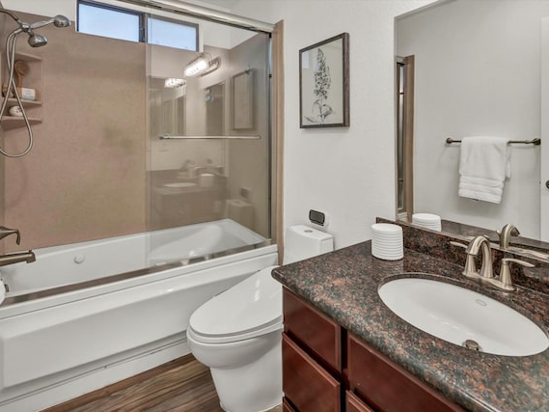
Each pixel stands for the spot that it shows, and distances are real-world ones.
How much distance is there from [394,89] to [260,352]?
4.25 feet

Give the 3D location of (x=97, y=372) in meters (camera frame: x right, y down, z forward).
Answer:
(-0.93, 0.88, 1.71)

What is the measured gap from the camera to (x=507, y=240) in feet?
3.19

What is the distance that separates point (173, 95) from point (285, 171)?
843 mm

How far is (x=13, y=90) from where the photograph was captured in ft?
6.20

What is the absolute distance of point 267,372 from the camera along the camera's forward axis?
1516 mm

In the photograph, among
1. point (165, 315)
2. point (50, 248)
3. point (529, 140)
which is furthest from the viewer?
point (50, 248)

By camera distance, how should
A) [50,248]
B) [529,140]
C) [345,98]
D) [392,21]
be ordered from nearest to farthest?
[529,140], [392,21], [345,98], [50,248]

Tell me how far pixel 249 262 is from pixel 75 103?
1646 mm

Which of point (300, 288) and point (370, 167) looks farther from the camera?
point (370, 167)

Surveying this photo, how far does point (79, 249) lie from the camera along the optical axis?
7.31ft

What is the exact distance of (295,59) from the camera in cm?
191

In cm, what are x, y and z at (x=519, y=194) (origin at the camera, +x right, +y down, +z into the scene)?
(76, -4, 94)

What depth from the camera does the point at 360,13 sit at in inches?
57.0

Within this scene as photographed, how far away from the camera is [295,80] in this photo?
1930mm

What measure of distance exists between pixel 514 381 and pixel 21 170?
105 inches

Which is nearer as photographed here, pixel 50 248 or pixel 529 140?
pixel 529 140

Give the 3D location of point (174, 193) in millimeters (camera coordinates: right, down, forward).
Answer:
(-679, -86, 2185)

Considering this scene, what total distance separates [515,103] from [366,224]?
0.78 m

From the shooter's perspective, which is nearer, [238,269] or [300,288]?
[300,288]

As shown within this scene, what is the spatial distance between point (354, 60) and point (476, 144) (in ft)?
2.41

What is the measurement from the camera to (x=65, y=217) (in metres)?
2.30

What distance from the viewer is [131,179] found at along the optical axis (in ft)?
8.26
